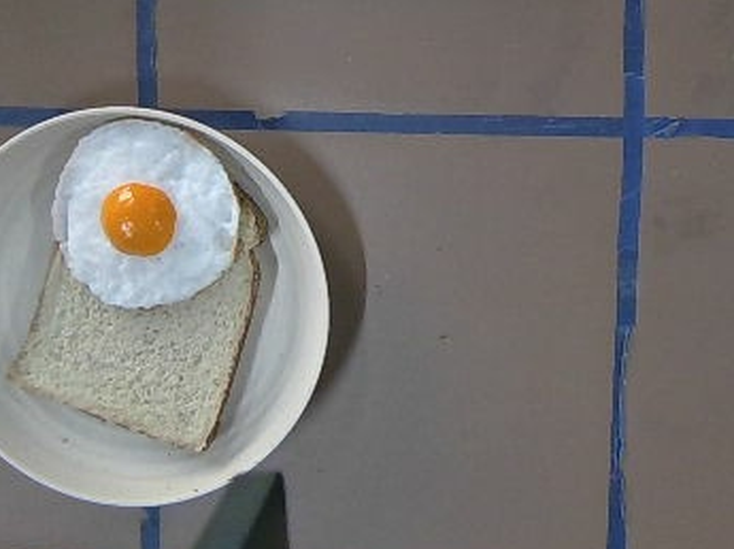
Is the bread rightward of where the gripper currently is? No
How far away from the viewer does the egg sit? Looks like 47.3 cm.
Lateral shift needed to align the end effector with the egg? Something like 18.5 cm left.
